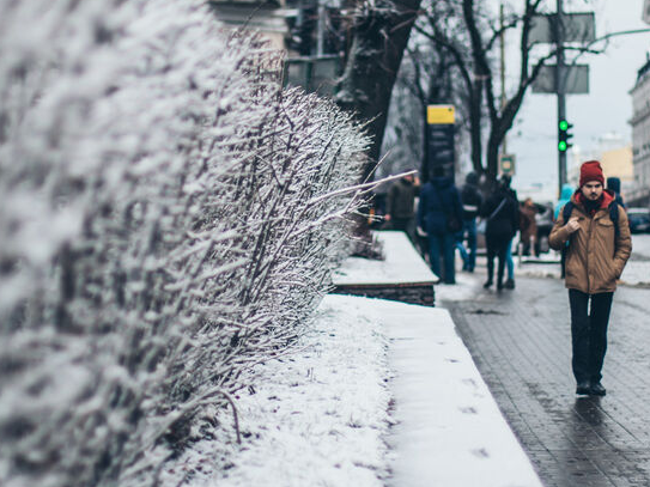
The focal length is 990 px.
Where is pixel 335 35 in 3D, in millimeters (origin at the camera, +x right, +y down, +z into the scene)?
(206, -3978, 18911)

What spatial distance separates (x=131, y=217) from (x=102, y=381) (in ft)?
1.44

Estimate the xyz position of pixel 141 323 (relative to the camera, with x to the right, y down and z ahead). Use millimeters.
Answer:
(-474, 208, 2559)

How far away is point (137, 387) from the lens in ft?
8.25

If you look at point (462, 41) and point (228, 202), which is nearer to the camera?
point (228, 202)

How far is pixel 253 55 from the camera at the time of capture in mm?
4018

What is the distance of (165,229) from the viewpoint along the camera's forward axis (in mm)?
2645

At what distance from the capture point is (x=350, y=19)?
1357cm

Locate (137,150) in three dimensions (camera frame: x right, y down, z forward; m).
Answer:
(-0.40, -0.20, 2.12)

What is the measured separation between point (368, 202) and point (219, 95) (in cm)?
338

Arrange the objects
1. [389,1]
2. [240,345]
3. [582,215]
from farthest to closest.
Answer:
[389,1]
[582,215]
[240,345]

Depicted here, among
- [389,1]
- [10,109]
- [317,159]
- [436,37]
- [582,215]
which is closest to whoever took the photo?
[10,109]

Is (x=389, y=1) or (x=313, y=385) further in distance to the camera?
(x=389, y=1)

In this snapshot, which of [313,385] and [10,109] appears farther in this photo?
[313,385]

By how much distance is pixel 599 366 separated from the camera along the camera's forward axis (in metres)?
7.38

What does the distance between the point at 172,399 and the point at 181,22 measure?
177 centimetres

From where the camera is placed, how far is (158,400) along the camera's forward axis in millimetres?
2826

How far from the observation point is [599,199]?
7.39 m

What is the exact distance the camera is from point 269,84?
14.3 ft

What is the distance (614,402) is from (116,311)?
5.35 metres

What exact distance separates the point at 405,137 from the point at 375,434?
157ft

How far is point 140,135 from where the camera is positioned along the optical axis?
213cm

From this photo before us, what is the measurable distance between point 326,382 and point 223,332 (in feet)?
5.27
